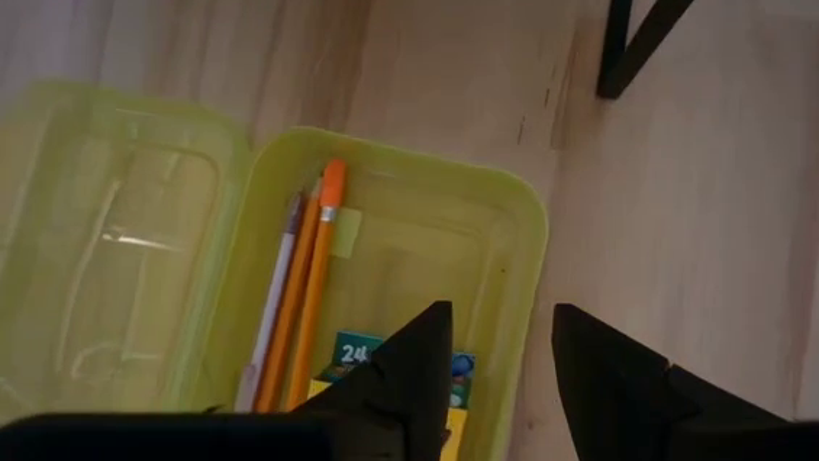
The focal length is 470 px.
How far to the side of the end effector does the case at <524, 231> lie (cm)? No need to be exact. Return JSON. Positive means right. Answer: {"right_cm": 2}
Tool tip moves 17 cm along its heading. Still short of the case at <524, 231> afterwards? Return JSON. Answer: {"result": false}
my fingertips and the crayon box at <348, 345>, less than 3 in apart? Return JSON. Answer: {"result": false}
